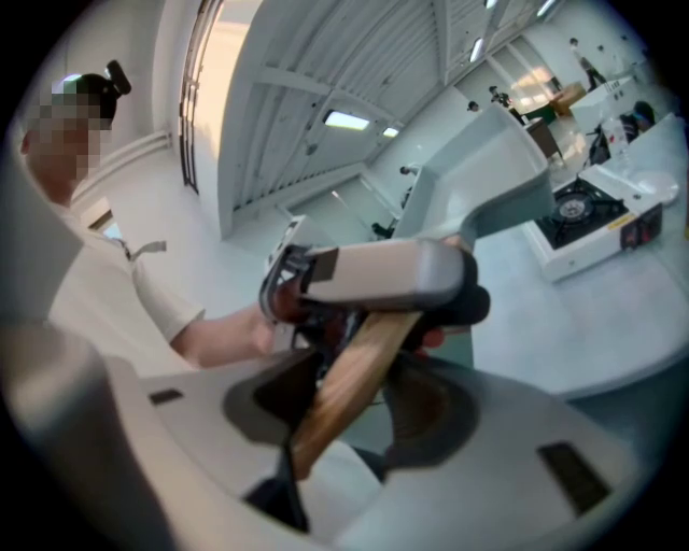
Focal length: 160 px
Q: Work out whether the spot at (220, 165) or the spot at (226, 243) is the more distant one.
A: spot at (226, 243)
Q: What depth would a depth sensor at the camera report for the spot at (352, 146)? In feet, please. Digits only.
A: 11.5
Q: How far away does the spot at (244, 297) sit from the point where this was shot? In feet, please. Digits only.
A: 6.4
Q: Determine whether the spot at (359, 212) is positioned at a distance of less than 7 feet from the camera.
A: no
